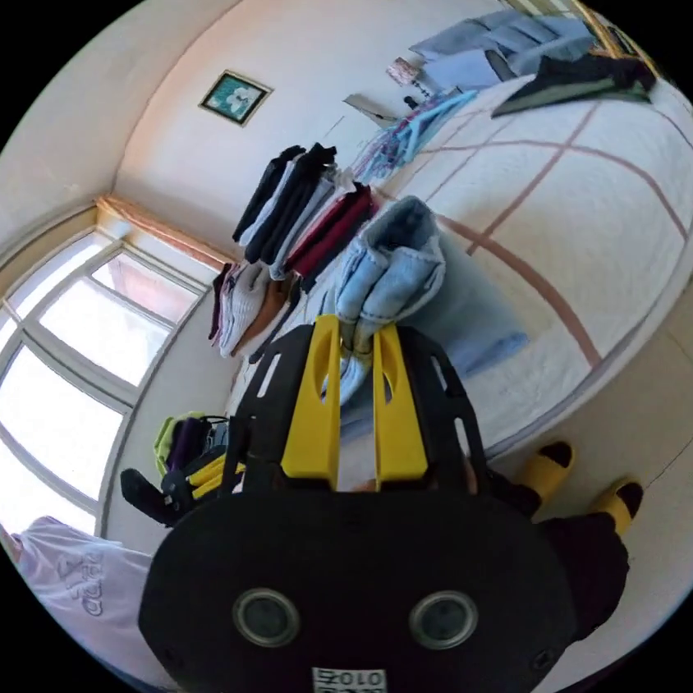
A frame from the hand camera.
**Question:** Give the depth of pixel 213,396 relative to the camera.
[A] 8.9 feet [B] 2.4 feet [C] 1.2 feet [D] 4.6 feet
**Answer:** D

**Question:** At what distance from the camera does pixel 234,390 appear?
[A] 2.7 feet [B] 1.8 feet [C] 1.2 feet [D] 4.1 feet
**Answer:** D

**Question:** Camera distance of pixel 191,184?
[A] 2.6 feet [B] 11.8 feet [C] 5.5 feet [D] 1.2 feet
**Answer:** C

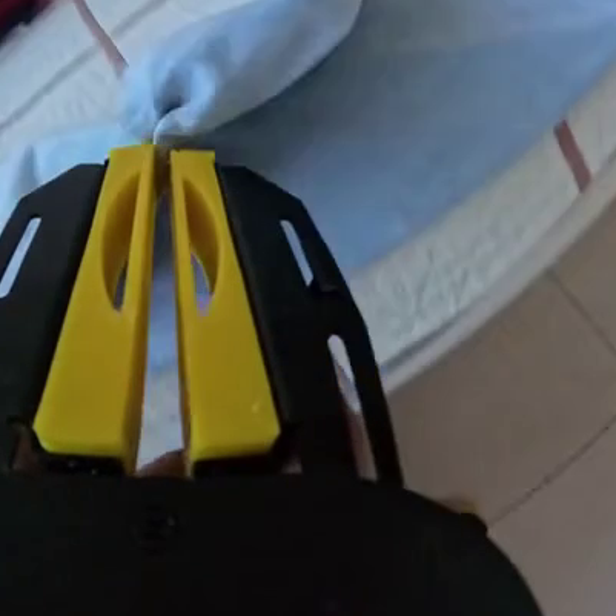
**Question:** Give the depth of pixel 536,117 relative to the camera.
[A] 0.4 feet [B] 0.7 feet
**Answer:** B

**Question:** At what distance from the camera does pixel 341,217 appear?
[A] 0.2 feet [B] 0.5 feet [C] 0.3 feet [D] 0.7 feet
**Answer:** D

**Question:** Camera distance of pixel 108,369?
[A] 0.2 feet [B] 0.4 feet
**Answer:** A

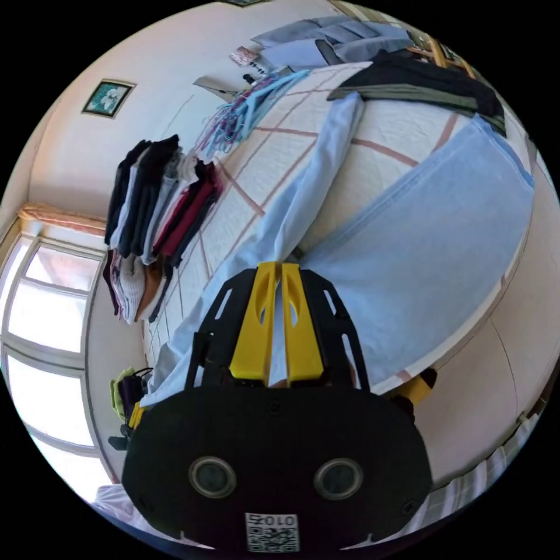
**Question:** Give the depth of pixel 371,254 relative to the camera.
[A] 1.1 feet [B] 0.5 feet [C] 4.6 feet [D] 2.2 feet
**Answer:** B

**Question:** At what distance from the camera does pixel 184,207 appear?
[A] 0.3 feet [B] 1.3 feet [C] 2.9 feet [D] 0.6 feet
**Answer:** B

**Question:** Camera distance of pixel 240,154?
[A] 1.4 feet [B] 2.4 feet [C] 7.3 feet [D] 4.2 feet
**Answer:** A

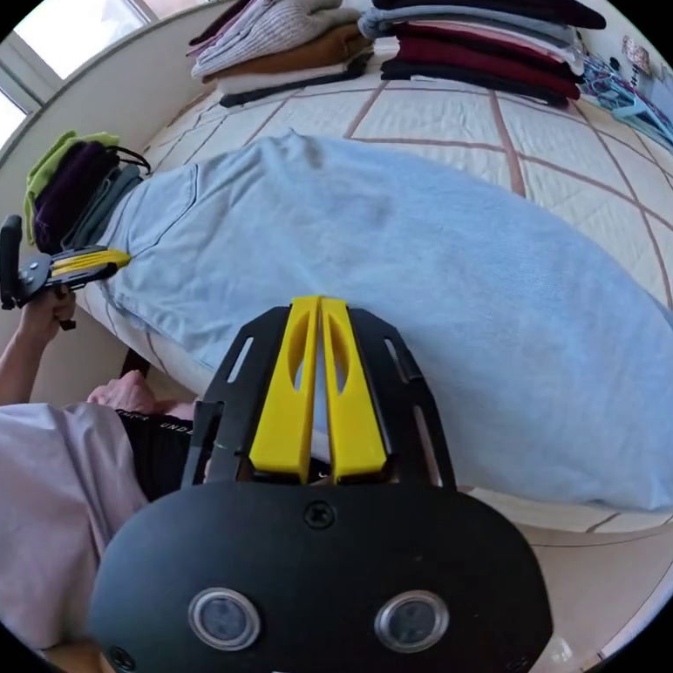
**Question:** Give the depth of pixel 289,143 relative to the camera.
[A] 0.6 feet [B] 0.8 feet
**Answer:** B

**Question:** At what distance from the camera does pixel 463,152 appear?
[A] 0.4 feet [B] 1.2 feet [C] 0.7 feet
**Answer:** C

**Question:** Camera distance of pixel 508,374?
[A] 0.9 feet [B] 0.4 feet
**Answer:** B

